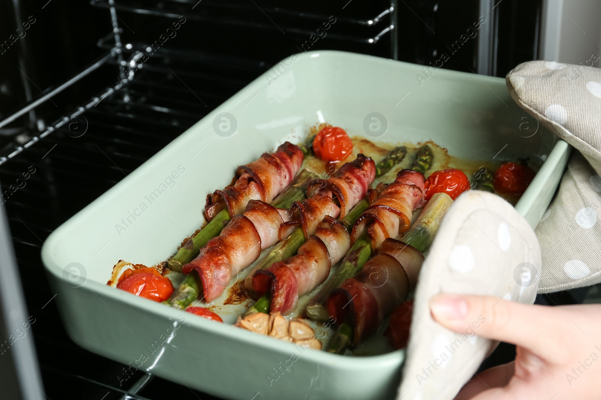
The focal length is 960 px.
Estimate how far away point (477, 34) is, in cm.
60.2
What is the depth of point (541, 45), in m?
0.580
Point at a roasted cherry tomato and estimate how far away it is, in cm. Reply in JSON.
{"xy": [146, 283], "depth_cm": 50.3}
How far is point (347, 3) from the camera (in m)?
0.645
